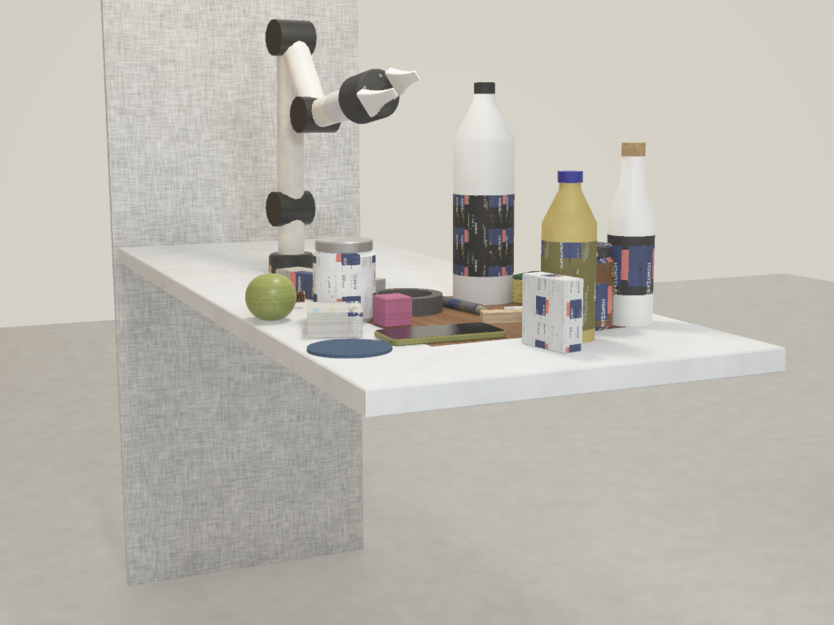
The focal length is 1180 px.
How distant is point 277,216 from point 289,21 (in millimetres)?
319

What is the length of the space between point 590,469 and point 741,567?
77.5 centimetres

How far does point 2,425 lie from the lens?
12.701 feet

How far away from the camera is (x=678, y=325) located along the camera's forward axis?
1.51m

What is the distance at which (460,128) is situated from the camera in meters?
1.67

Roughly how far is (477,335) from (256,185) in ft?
4.01

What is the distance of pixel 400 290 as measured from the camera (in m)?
1.66

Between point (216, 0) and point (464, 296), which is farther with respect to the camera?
point (216, 0)

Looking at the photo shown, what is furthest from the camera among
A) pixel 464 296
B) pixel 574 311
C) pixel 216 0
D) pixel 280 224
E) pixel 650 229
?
pixel 216 0

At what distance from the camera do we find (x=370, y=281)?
153.2 cm

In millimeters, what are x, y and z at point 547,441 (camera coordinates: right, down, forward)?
(405, 400, 3663)

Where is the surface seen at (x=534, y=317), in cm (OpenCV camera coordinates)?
(13.6, 0.6, 136.7)

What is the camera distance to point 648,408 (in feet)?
13.34

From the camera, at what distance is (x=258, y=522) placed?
2.64 meters

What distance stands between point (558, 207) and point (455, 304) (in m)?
0.29

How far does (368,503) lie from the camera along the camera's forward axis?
3.08 meters

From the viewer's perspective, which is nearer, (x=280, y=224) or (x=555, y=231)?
(x=555, y=231)
